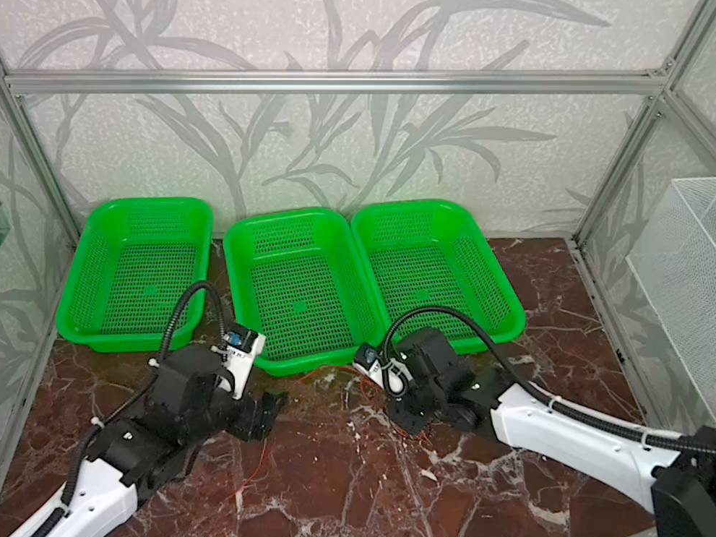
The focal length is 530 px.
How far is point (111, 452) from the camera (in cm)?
54.8
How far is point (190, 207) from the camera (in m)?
1.19
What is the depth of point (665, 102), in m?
0.98
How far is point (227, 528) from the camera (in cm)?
83.3
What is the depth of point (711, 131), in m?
0.88
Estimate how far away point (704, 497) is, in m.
0.43
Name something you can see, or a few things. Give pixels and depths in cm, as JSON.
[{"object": "aluminium frame", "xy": [666, 82], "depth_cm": 95.6}]
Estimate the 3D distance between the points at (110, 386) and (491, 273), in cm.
77.2
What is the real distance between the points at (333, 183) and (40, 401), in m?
0.73
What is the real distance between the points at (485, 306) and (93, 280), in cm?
81.0
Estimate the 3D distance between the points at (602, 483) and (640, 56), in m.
0.80
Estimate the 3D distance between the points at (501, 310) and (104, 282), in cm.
82.1
